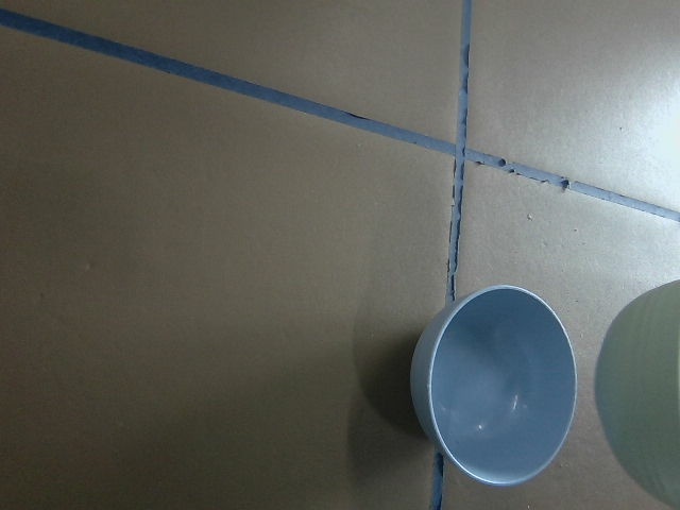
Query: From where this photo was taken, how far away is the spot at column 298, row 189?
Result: 34.6 centimeters.
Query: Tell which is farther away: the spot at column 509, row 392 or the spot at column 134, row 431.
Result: The spot at column 509, row 392.
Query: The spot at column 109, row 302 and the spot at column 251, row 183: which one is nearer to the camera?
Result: The spot at column 109, row 302.
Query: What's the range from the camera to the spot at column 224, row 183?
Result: 32.5 centimeters.
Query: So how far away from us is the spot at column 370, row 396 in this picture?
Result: 35.3 centimeters.
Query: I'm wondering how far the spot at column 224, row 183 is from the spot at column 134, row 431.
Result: 16.1 centimeters.
